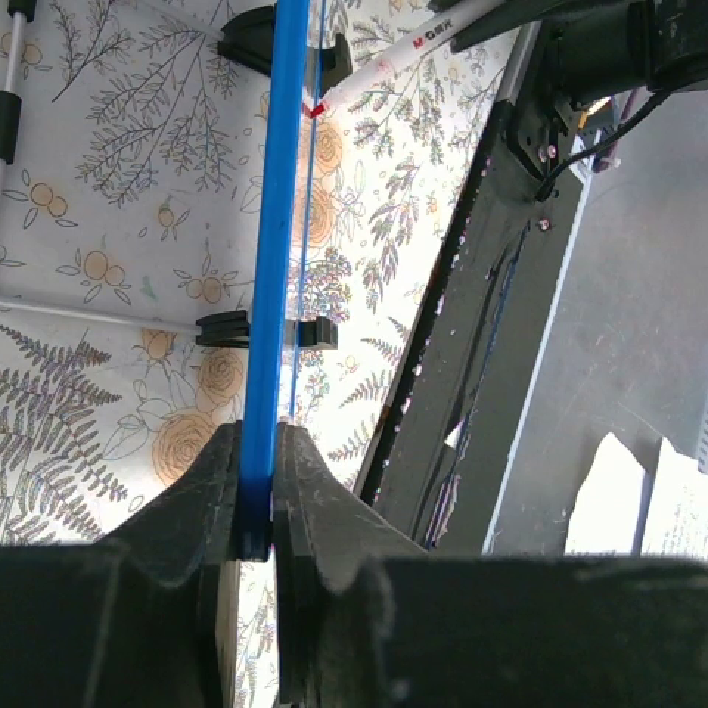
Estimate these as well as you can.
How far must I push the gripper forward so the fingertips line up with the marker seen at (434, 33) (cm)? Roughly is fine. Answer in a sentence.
The forward offset of the marker seen at (434, 33) from the gripper's fingertips along the tool axis is 16cm.
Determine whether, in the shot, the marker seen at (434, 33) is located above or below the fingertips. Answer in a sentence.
In the shot, the marker seen at (434, 33) is above the fingertips.
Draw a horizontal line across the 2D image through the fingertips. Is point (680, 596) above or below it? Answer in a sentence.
In the 2D image, point (680, 596) is below the fingertips.
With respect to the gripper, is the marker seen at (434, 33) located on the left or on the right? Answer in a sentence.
With respect to the fingers, the marker seen at (434, 33) is located on the right.
